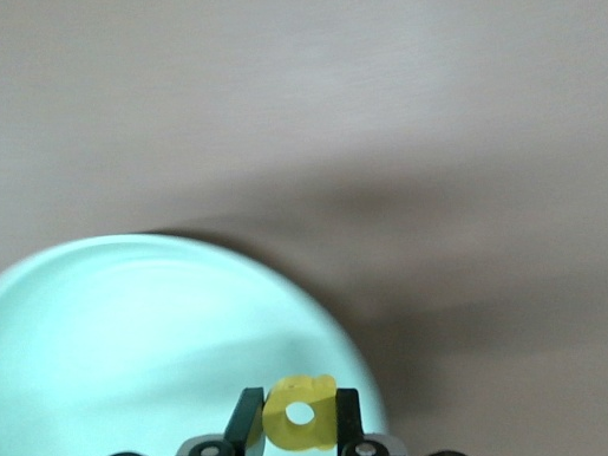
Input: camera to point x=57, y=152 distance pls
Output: It's about 0.207 m away.
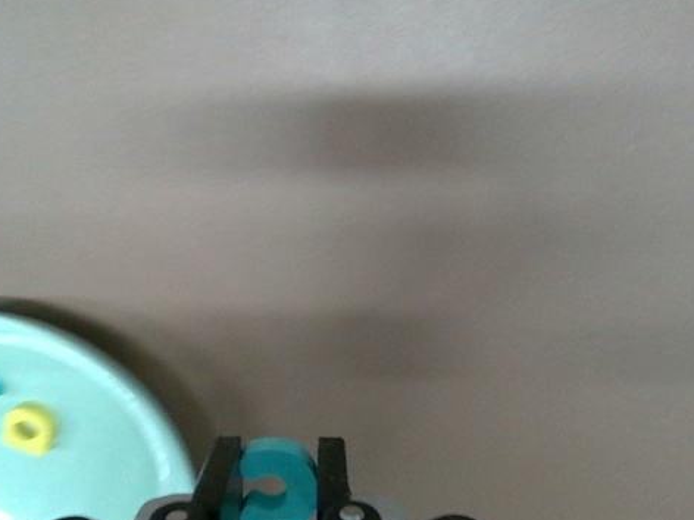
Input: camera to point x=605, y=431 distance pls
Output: It's about 0.265 m away.
